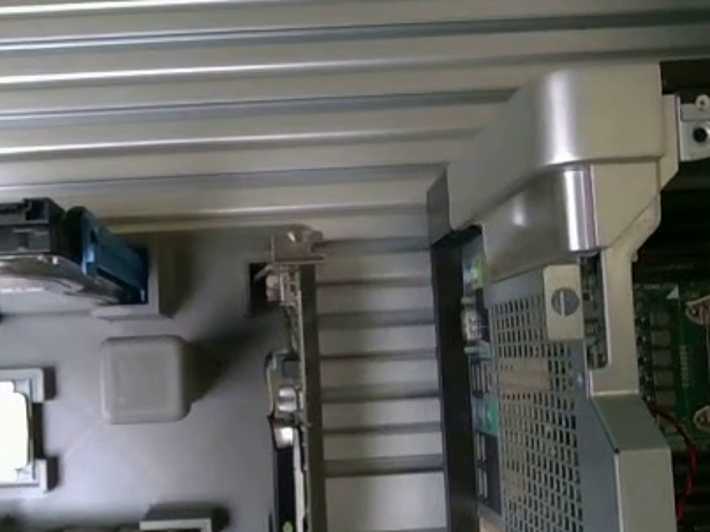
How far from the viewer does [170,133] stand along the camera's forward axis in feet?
1.259

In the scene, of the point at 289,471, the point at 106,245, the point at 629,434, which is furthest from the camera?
the point at 289,471

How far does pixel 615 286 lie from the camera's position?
234mm

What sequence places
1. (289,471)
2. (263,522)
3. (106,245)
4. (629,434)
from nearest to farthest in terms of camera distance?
(629,434), (106,245), (289,471), (263,522)

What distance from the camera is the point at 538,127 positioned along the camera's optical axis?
231 mm

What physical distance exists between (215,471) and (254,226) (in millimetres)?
134

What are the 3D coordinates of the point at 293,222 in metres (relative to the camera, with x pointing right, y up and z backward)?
(-0.034, 0.023, -0.383)

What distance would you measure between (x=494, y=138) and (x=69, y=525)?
0.929 feet

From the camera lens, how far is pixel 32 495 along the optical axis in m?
0.341

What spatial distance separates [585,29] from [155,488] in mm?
349

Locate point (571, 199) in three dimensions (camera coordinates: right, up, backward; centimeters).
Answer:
(6.7, 2.0, -22.9)

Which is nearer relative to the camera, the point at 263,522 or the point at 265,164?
the point at 263,522

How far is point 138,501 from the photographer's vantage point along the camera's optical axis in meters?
0.349

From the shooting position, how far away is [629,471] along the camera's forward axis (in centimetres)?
21.1

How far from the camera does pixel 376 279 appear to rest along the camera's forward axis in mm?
384

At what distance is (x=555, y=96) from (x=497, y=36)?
0.198m

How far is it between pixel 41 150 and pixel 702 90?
31.5 cm

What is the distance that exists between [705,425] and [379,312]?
177mm

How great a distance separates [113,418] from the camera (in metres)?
0.221

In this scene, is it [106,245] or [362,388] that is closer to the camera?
[106,245]

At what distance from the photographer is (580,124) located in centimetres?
22.5

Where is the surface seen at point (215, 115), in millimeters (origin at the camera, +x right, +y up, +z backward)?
(-78, 83, -388)

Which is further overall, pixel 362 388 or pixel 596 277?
pixel 362 388
